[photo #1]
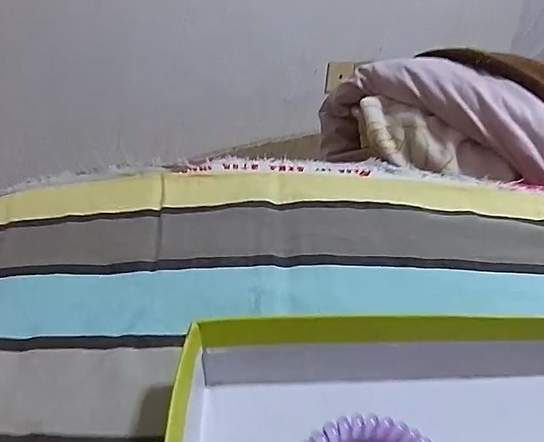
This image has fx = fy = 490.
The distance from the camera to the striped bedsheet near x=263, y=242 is 26cm.
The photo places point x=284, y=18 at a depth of 120cm.
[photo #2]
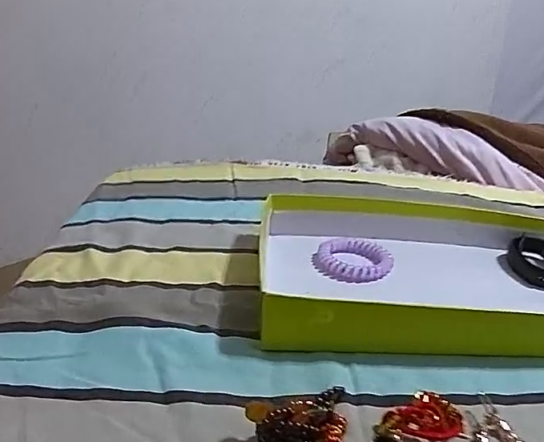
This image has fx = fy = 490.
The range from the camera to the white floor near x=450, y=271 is 34cm.
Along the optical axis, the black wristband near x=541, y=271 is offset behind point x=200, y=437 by 13cm.
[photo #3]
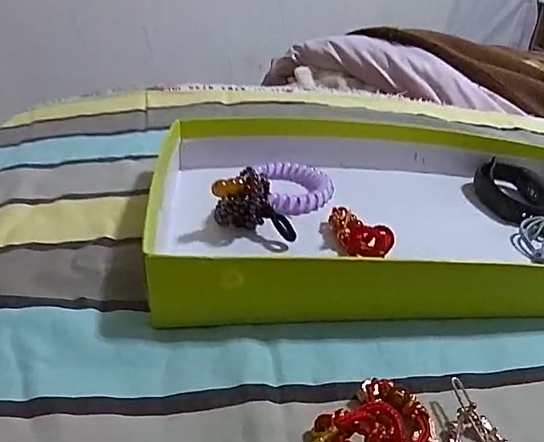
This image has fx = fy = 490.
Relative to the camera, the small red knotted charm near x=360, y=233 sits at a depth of 23cm.
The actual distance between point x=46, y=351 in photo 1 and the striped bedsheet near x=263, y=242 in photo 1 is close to 12cm.
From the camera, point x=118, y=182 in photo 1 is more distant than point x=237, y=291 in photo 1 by 9cm.
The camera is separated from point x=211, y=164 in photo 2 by 54cm.
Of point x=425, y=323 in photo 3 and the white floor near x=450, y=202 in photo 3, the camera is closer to point x=425, y=323 in photo 3.
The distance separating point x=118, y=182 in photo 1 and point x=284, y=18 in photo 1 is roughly 103cm.
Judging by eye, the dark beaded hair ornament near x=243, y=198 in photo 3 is 24cm from the camera.
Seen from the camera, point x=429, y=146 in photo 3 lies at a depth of 32cm.
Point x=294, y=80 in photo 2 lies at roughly 148cm from the camera.
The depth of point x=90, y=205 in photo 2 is 44cm.
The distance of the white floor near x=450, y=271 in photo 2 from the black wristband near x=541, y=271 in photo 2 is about 7cm.
